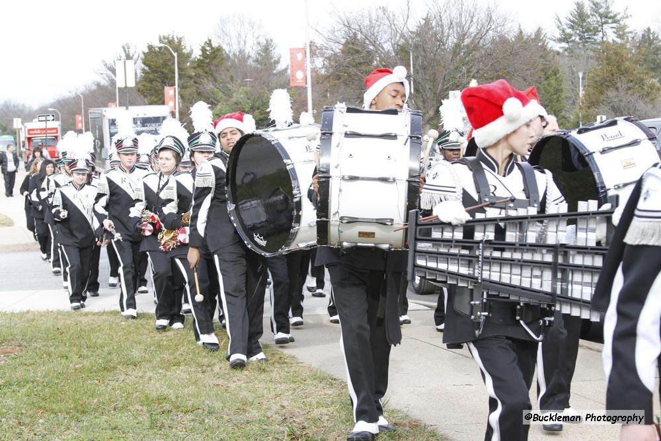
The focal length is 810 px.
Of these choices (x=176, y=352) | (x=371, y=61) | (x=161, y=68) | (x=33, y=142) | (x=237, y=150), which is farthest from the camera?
(x=161, y=68)

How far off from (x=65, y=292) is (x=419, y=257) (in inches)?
347

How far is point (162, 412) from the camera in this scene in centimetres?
527

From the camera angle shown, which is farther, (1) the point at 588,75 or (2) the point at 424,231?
(1) the point at 588,75

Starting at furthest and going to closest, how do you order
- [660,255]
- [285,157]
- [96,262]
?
[96,262]
[285,157]
[660,255]

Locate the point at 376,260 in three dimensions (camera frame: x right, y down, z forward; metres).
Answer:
(0.27, 0.23, 4.73)

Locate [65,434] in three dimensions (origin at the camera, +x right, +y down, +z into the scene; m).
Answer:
(-1.58, 1.27, 4.86)

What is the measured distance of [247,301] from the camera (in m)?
6.83

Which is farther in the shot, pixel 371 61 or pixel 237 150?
pixel 371 61

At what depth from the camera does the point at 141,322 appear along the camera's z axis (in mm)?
8727

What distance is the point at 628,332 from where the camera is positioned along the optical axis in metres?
2.17

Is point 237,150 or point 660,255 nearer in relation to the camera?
point 660,255

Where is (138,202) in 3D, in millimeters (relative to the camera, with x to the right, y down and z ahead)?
(-2116, -197, 8977)

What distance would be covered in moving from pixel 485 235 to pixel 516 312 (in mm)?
429

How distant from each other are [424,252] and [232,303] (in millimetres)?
3297

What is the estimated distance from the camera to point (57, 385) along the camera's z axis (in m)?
5.90

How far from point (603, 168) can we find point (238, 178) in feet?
9.15

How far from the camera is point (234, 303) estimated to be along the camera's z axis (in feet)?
21.8

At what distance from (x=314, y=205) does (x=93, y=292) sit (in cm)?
748

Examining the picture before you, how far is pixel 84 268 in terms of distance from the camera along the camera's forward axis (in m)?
10.1

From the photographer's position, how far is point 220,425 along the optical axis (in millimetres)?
5012

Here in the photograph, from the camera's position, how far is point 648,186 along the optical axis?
2207 mm

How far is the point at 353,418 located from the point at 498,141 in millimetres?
2088
